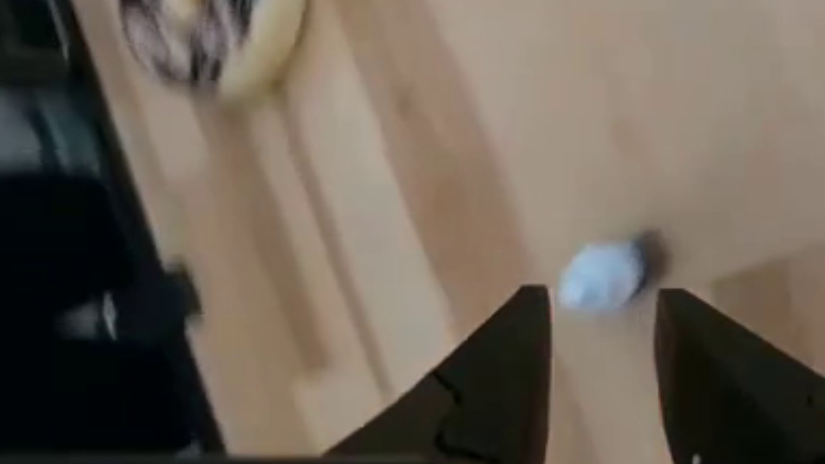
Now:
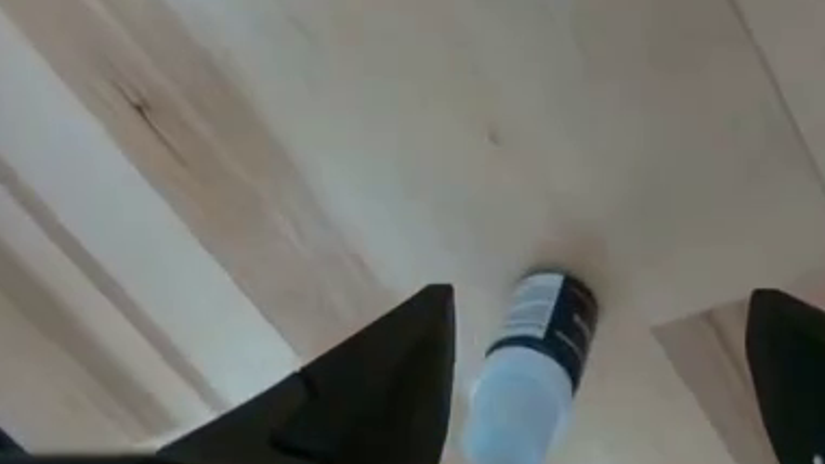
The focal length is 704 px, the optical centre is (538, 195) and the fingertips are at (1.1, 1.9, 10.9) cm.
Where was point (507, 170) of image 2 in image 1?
[626, 153]
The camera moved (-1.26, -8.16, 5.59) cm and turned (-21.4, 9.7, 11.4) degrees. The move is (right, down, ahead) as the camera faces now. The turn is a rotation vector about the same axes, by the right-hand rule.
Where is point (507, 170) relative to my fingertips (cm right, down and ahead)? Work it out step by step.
Same point in image 1: (626, 153)
Lens distortion: small
With the camera's turn undone = (626, 153) rotated by (21.4, -9.7, -11.4) degrees = (469, -135)
Parallax in y = -135 − 170 = -305 px
Pixels from centre = -135 − 195 = -330 px
Depth = (focal length × move down − pixels from centre × move ahead) / parallax = (704 × (-8.16) − (-330) × 5.59) / (-305) = (-5744.64 − (-1844.7)) / (-305) = -3899.94 / (-305) = 12.8 cm
Right of the camera = (x − centre x) × depth / focal length = (507 − 538) × 12.8 / 704 = -0.6 cm
Down from the camera = (y − centre y) × depth / focal length = (170 − 195) × 12.8 / 704 = -0.5 cm
From the fingertips = (right, down, depth) − fingertips = (-0.6, -0.5, 12.8) − (1.1, 1.9, 10.9) = (-1.7, -2.4, 1.9) cm
If I closed now, would that point be between the fingertips? no
